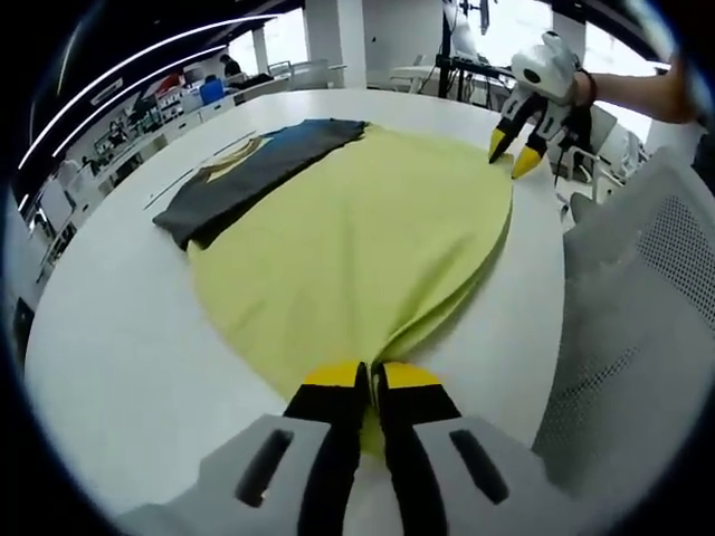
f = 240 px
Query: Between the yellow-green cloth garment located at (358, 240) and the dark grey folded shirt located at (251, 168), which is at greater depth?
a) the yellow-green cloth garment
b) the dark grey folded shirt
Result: b
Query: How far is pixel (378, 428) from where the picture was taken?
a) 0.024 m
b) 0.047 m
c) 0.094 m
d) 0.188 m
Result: c
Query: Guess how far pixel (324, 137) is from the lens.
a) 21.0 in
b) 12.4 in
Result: b
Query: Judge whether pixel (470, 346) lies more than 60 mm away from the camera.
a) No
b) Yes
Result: b
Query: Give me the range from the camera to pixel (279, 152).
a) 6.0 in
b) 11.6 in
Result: b
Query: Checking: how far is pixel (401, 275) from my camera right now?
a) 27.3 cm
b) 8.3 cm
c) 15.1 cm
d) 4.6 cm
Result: c
